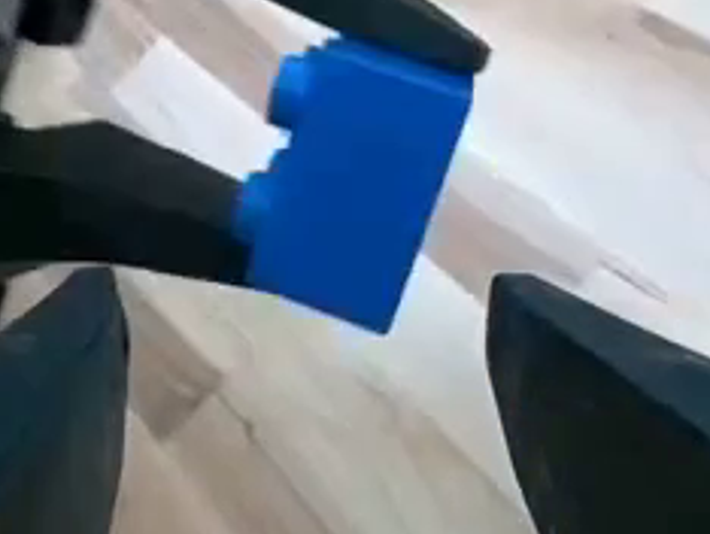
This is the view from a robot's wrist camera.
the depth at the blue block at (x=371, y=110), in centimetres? 12.1 cm.
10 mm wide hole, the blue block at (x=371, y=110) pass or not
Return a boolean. False
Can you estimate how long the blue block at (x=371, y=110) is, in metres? 0.033 m.
